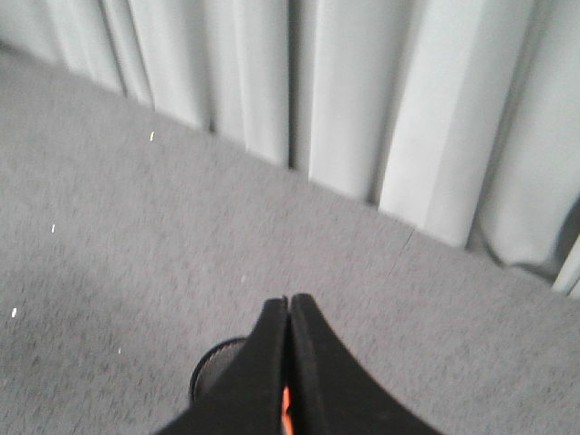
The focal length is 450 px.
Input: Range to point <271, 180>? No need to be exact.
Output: 26 inches
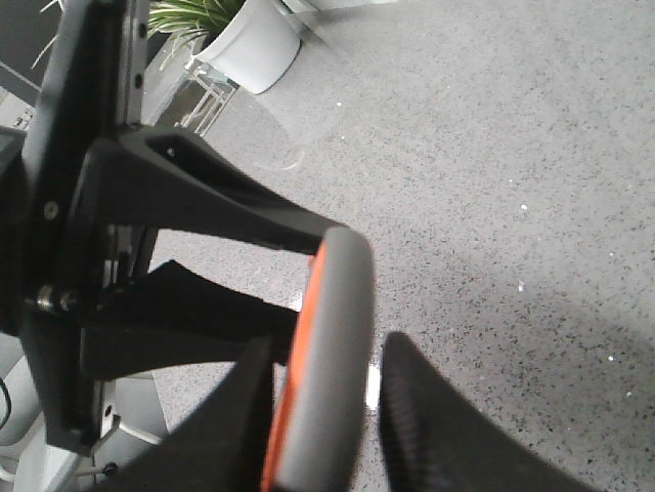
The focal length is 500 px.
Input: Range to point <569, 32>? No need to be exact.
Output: 18 inches
